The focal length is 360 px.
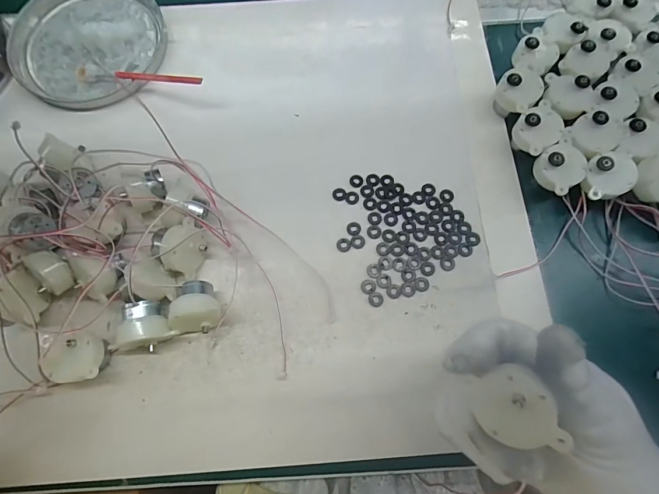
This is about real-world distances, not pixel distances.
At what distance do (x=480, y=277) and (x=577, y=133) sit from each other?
12.6cm

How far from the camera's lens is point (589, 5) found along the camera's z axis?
0.955 ft

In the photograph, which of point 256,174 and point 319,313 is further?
point 256,174

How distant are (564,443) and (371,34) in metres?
0.33

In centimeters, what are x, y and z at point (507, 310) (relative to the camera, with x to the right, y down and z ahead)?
(12.3, 4.4, 24.8)

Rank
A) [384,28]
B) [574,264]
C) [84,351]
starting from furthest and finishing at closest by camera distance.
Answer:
[384,28], [574,264], [84,351]

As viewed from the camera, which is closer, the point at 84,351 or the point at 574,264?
the point at 84,351

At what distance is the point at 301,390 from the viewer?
0.24 m

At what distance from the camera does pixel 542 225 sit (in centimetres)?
27.0

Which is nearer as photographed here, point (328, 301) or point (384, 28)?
point (328, 301)

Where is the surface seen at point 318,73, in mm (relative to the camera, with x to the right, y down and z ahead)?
(-9, -149, 308)

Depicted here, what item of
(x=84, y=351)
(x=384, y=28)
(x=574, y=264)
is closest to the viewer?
(x=84, y=351)

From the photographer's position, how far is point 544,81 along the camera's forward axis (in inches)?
10.82

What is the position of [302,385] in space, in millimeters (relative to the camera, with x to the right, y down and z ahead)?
(-18, 94, 242)

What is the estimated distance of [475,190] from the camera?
0.914 feet

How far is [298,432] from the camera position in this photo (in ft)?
0.77

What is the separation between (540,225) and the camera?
0.885ft

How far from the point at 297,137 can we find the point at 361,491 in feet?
0.92

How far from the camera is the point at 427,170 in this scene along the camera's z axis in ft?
0.93

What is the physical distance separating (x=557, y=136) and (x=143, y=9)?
36.5 cm

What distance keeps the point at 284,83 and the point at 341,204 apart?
12.1 cm

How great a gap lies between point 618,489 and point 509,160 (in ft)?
0.71

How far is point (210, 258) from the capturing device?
0.27 m
